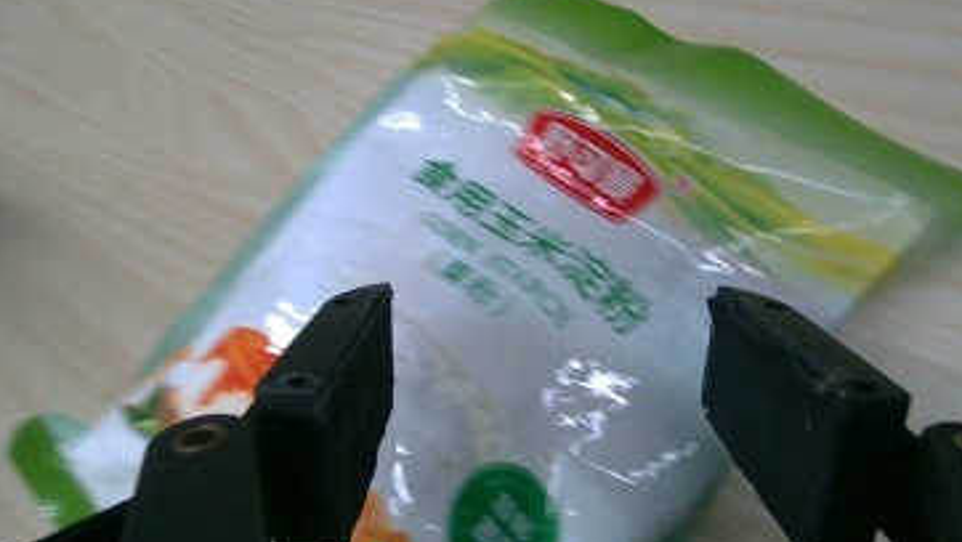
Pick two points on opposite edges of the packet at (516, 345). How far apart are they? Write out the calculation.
Real size ~ 13.3 cm
Endpoints: (332, 147), (685, 527)
Apparent size = sqrt((685 - 332)**2 + (527 - 147)**2) = 519 px
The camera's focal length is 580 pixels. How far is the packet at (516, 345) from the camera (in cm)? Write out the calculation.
Depth = focal length * real size / apparent size = 580 * 13.3 / 519 = 14.9 cm
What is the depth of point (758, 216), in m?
0.141
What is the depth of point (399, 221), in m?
0.152
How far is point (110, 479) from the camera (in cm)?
17.1
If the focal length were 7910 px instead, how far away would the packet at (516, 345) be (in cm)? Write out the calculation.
Depth = focal length * real size / apparent size = 7910 * 13.3 / 519 = 202.7 cm
